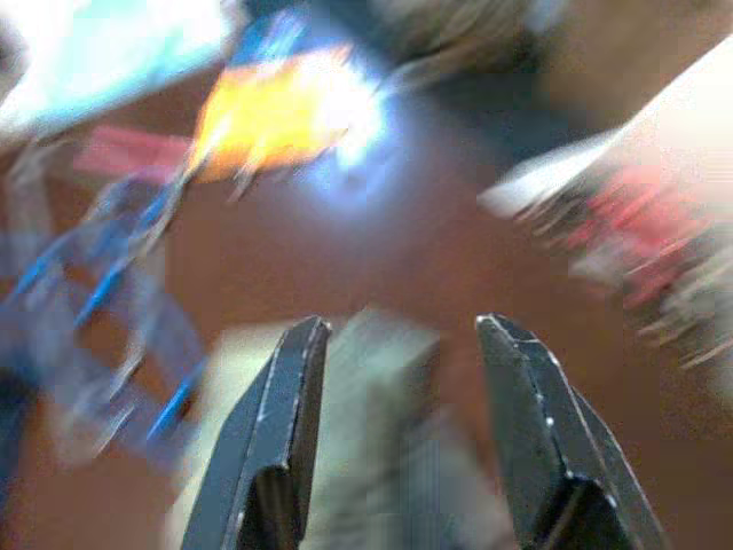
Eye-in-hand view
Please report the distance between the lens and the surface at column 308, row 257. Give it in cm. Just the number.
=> 35.7
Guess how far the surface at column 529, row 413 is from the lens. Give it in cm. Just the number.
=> 7.9
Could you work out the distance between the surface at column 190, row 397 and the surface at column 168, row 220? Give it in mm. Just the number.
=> 174
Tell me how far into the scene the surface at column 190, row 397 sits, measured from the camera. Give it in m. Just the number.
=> 0.298
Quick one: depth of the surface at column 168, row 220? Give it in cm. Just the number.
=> 40.4
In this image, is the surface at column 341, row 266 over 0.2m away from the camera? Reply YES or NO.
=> YES.
